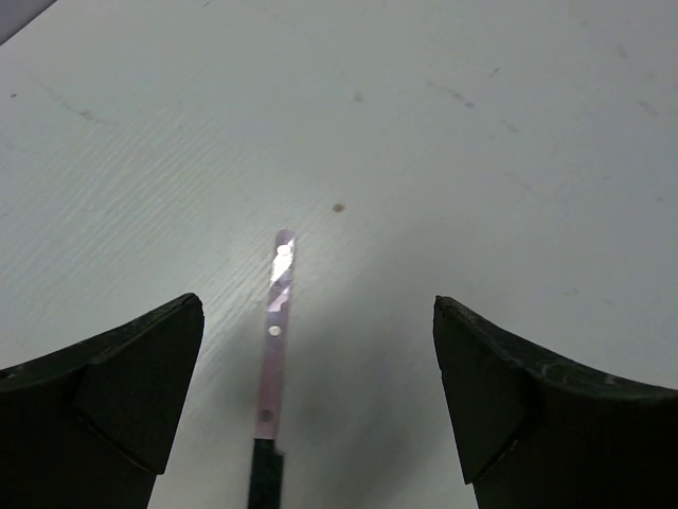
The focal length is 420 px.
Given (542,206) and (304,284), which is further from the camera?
(542,206)

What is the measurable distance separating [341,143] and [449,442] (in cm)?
18.7

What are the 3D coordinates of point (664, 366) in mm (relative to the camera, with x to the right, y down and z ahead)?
(205, 66, 253)

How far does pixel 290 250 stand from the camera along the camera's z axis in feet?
0.797

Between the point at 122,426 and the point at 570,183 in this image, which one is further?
the point at 570,183

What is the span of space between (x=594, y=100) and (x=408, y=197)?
0.149 metres

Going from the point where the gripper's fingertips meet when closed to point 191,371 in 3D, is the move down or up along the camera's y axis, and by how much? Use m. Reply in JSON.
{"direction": "down", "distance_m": 0.021}

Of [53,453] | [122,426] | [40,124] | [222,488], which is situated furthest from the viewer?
[40,124]

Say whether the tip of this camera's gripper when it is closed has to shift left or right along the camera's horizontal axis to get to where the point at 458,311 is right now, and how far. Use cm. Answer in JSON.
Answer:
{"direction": "right", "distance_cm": 4.3}

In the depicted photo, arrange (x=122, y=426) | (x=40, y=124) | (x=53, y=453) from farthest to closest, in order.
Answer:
(x=40, y=124) → (x=122, y=426) → (x=53, y=453)

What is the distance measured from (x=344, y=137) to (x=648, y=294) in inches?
8.47

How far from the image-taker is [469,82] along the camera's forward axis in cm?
27.0

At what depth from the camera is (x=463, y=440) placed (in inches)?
4.50

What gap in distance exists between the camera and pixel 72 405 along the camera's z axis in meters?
0.077

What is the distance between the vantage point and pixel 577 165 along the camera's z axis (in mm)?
268

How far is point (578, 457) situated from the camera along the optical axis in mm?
62

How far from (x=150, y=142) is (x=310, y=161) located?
96 millimetres

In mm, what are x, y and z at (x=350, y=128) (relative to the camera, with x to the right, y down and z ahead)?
(12, -80, 258)

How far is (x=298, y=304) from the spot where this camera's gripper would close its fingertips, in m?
0.091

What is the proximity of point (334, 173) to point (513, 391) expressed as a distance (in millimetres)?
191

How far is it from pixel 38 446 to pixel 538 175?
0.920 ft

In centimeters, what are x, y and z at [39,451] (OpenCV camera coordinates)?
(-4.9, 3.2, 6.9)

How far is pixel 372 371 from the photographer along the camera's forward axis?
237 mm

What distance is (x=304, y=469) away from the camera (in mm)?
226

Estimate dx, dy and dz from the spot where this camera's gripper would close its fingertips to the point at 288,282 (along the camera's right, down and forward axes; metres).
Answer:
(-0.019, -0.003, 0.091)

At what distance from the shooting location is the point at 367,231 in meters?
0.249
